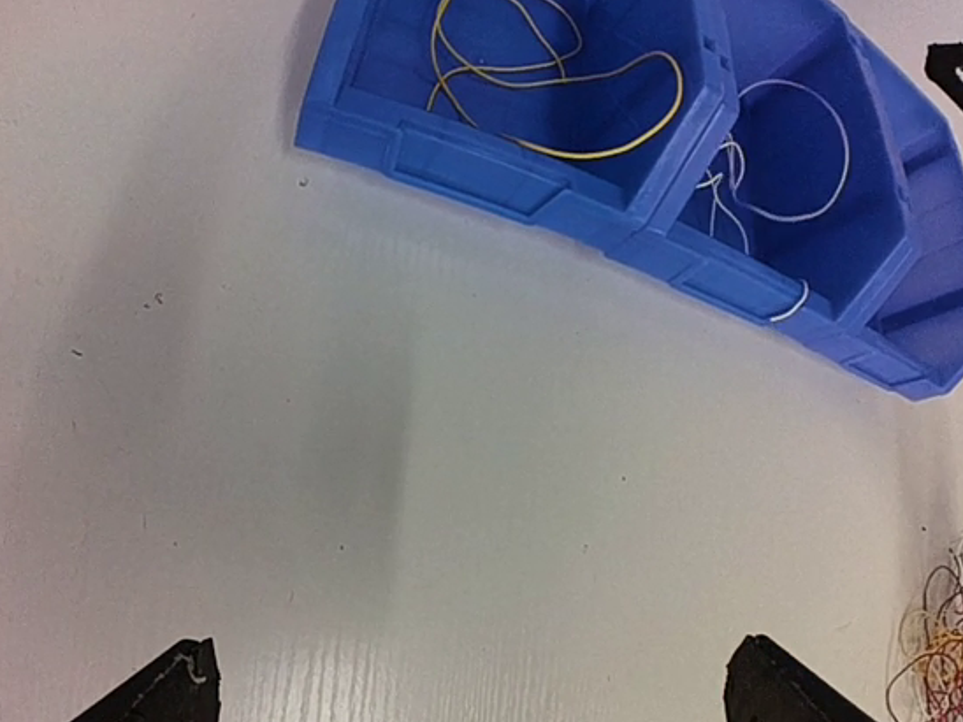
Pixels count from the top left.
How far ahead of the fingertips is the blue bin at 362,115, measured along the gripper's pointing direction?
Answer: ~173 mm
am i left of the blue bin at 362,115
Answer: nope
